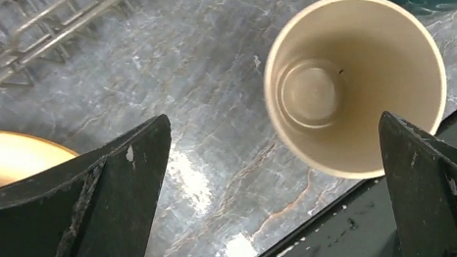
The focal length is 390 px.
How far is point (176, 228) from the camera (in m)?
0.29
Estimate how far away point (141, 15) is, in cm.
30.5
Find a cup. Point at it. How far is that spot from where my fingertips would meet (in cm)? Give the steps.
Where the fingertips would meet: at (273, 125), depth ≈ 14.9 cm
Cup: at (354, 58), depth ≈ 27.0 cm
Ahead = object depth - fingertip depth = 27.0 - 14.9 = 12.1 cm
Right of the fingertips ≈ 5.5 cm
Down from the fingertips ≈ -3.2 cm
Straight-line distance = sqrt(ahead^2 + right^2 + down^2) = sqrt(12.1^2 + 5.5^2 + (-3.2)^2) = 13.7 cm
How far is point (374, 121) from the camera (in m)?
0.25
